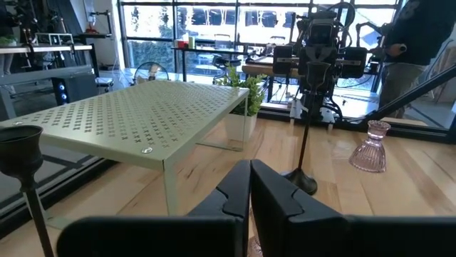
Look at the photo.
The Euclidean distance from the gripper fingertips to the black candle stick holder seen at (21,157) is 16.8cm.
